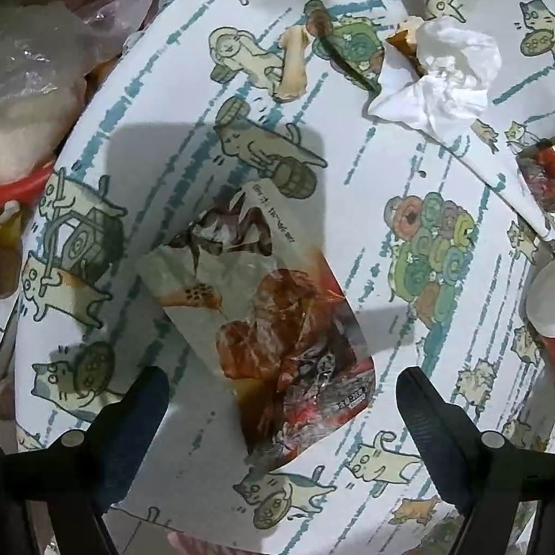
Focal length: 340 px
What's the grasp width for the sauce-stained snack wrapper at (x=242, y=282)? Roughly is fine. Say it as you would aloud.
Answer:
six centimetres
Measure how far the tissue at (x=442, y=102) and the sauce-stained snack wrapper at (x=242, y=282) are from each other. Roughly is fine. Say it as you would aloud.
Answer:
thirteen centimetres
